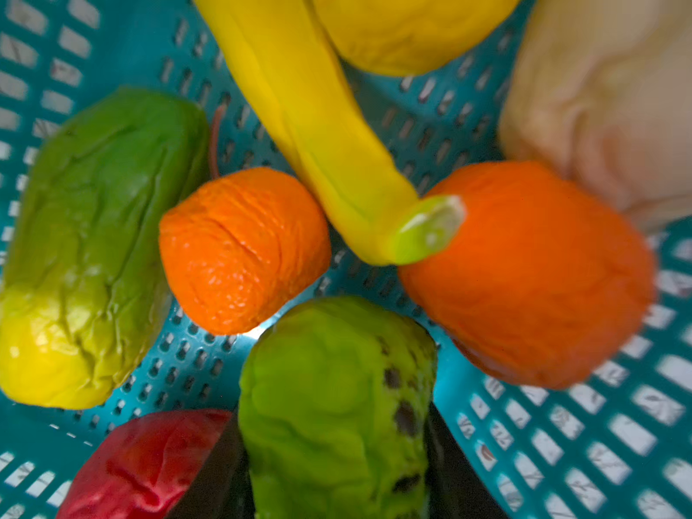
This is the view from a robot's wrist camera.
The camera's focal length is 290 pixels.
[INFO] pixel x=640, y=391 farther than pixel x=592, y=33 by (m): 0.02
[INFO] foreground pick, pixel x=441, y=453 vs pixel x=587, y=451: pixel x=441, y=453
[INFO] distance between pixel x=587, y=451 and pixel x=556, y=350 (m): 0.05
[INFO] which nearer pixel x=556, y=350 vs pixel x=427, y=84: pixel x=556, y=350
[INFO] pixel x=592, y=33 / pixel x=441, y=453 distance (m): 0.10
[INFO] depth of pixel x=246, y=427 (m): 0.06
